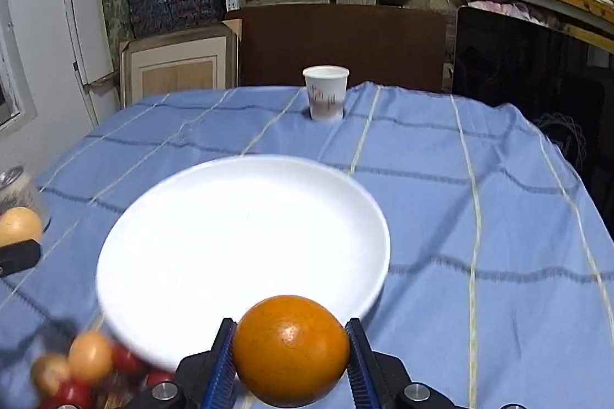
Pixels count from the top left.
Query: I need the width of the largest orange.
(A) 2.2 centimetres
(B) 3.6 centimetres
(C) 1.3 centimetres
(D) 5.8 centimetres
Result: B
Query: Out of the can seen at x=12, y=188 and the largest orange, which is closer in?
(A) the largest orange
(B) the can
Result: A
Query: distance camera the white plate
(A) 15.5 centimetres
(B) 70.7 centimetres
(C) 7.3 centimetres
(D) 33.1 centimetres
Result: D
